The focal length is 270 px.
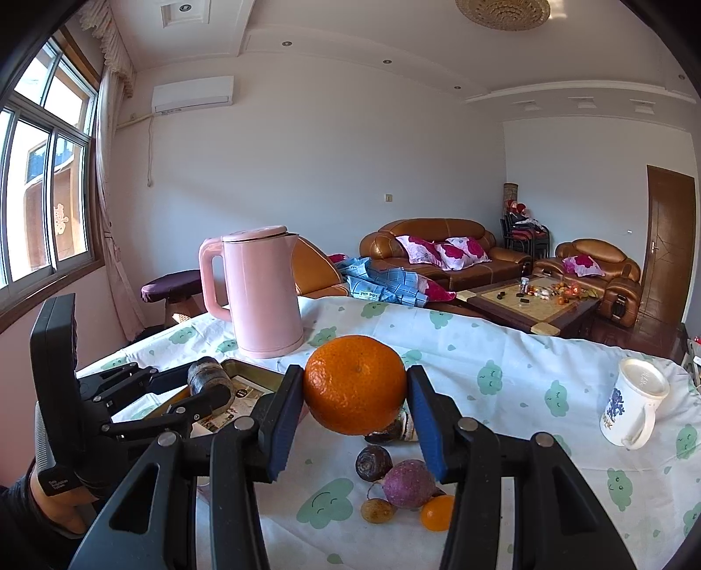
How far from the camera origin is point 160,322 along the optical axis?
202.5 centimetres

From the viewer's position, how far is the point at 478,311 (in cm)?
155.8

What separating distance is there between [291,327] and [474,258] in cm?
274.4

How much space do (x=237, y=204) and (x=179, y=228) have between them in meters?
0.592

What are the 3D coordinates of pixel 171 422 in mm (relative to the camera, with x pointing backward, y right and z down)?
(-133, -119, 78)

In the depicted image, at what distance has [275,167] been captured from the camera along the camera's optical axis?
7.437 ft

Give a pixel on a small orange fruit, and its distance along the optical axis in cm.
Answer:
(437, 513), 16.8 cm

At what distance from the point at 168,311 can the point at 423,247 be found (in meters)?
2.328

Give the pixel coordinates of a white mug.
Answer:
(631, 408)

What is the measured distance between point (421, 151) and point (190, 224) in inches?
108.17

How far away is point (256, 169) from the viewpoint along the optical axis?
7.197 ft

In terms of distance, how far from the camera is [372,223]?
2.898 m

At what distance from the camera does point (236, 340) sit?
1.748ft

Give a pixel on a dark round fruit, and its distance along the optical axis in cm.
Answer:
[373,463], 23.1 cm

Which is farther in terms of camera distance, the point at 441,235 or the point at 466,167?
the point at 466,167

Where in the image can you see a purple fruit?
[410, 482]

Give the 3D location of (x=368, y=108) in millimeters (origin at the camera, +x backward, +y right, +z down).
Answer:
(-2463, 164, -2171)

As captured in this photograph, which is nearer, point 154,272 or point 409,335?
point 409,335

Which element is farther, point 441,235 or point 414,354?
point 441,235

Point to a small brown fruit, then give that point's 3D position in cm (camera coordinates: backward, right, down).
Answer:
(378, 511), at (-18.2, 2.1, 18.2)

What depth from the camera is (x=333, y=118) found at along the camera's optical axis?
7.693 ft

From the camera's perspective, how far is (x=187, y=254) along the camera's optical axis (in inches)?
83.35
